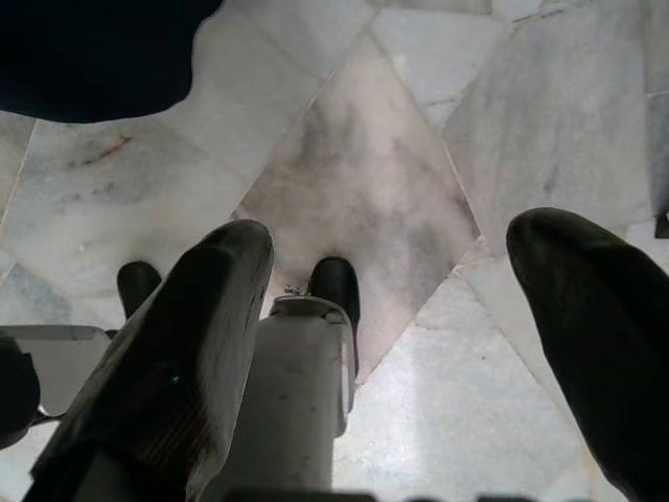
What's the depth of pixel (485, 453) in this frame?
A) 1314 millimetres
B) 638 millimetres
B
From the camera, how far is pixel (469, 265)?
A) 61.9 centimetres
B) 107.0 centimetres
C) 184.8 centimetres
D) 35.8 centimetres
A
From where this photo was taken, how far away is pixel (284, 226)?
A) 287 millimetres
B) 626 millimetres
B
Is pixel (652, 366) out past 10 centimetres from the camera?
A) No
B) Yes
A
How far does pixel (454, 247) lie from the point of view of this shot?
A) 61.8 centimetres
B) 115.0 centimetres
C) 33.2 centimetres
A
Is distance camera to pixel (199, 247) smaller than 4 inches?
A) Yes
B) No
A
